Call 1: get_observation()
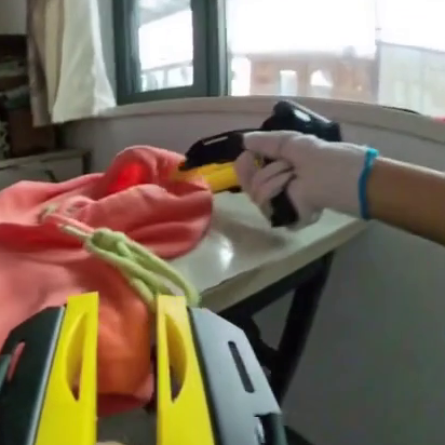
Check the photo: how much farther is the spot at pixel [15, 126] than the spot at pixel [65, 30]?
About 23.5 centimeters

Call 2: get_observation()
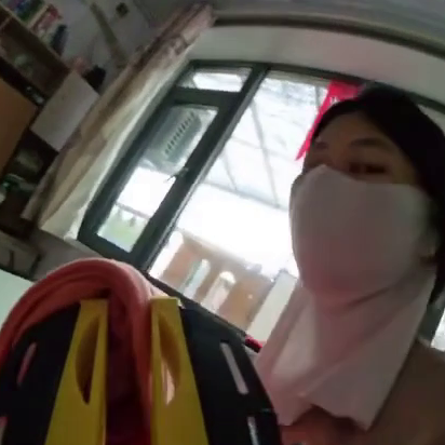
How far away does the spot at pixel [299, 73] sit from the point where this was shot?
About 198.8 centimeters

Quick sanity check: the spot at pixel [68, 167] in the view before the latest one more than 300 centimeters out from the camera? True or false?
False

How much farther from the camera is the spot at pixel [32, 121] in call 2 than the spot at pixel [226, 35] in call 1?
42.4 centimeters

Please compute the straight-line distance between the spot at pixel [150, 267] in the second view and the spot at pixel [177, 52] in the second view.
About 135.2 centimeters

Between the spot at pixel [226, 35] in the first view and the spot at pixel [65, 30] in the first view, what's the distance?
About 60.2 centimeters

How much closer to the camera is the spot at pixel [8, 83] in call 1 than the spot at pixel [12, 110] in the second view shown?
22.2 centimeters

